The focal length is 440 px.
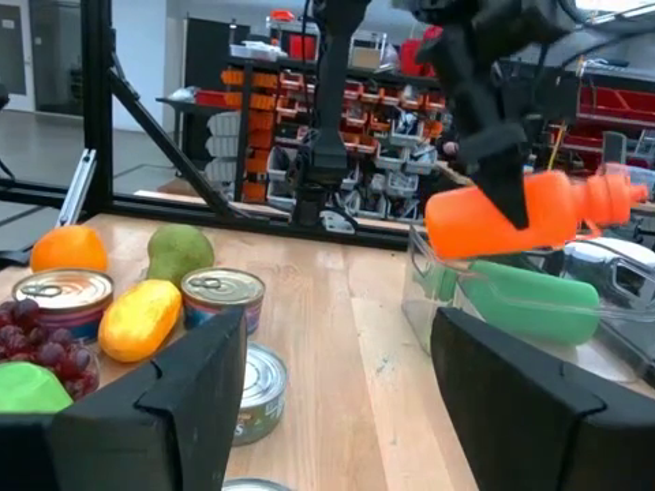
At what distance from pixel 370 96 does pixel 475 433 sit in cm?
245.7

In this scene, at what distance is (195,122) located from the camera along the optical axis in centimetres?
356.7

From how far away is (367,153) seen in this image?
2481 mm

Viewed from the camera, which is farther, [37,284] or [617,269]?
[617,269]

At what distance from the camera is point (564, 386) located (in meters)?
0.068

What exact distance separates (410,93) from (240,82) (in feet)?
3.635

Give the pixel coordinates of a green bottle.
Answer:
(531, 300)

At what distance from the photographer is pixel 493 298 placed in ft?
1.315

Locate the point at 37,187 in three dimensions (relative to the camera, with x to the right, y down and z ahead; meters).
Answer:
(-0.524, -0.105, 0.760)

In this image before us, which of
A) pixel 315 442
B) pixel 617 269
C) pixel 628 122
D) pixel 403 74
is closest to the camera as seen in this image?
pixel 315 442

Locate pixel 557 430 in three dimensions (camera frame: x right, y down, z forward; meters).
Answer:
(0.032, 0.026, 0.064)

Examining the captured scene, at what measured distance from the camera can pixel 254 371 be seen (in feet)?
1.083

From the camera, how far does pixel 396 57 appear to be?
2417mm

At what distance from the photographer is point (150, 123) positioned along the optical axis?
697mm

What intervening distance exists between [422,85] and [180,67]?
3.313m

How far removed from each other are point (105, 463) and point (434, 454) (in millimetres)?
334

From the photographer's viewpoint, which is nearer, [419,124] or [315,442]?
[315,442]

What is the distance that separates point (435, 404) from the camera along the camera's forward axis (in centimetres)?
38.9
